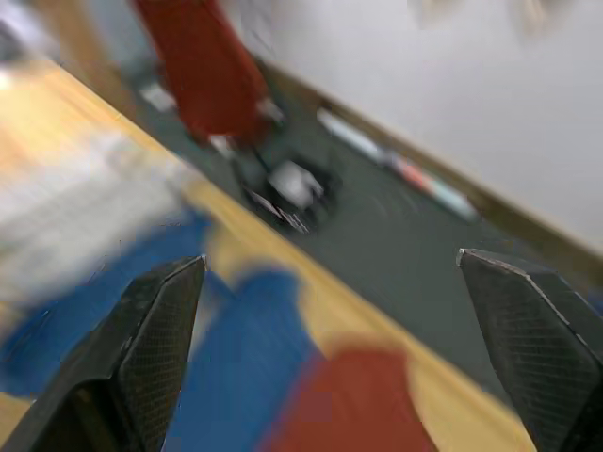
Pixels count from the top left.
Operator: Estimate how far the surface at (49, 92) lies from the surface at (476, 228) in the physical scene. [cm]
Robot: 98.7
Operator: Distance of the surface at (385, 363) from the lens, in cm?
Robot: 23.6
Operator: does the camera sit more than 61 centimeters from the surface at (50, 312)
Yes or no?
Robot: no
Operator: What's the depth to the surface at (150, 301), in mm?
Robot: 71
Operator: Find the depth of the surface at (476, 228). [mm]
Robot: 1006
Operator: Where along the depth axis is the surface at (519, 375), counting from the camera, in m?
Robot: 0.076
